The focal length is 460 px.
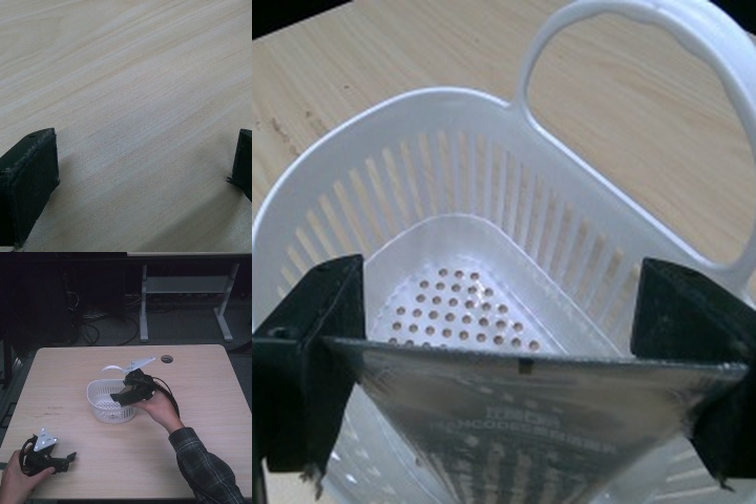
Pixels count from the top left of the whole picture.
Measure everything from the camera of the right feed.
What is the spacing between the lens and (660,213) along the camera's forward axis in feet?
0.893

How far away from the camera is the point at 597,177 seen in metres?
0.146

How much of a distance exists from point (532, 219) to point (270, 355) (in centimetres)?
14.1

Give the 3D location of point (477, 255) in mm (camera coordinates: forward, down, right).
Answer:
(240, 2, -14)

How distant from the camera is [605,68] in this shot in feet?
1.132

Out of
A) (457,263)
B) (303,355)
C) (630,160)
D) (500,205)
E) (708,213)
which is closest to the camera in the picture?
(303,355)

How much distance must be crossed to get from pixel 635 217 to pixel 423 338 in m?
0.122

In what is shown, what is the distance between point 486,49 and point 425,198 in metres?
0.198

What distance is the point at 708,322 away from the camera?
0.080 m

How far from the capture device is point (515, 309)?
0.231m

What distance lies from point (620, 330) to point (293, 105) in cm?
27.4

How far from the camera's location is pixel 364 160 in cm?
17.4

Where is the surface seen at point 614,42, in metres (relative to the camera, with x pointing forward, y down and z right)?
(0.362, -0.162, 0.084)

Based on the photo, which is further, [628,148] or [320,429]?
[628,148]

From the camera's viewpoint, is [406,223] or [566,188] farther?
[406,223]

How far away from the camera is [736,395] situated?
71 millimetres

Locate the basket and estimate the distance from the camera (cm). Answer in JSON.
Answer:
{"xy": [326, 211], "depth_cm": 16.8}

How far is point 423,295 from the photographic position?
233 mm
